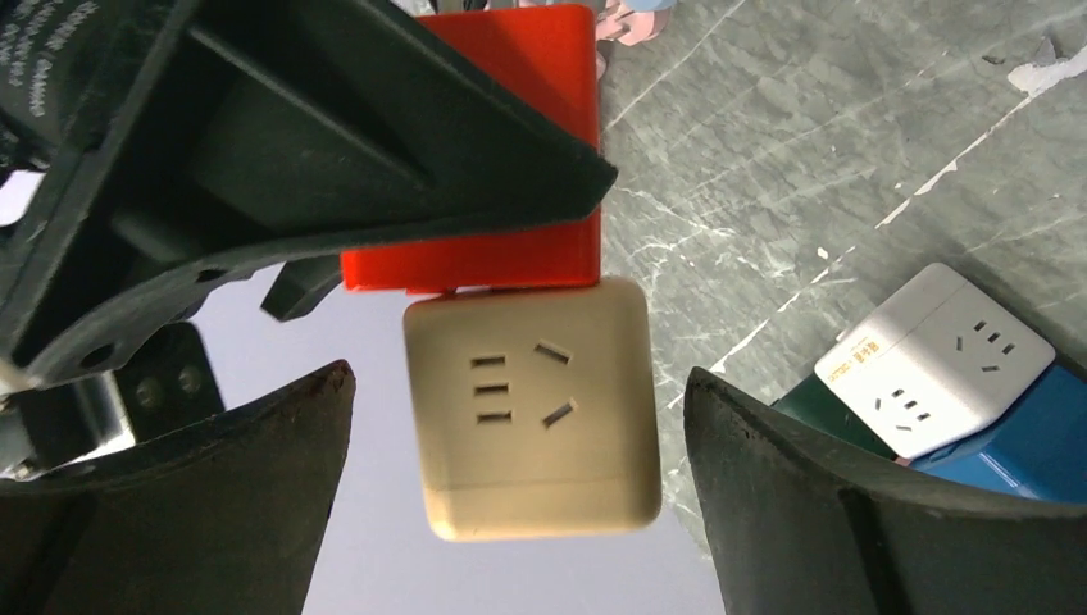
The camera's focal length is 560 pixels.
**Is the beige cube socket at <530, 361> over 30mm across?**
Yes

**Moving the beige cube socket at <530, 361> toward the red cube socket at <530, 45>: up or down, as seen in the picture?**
Up

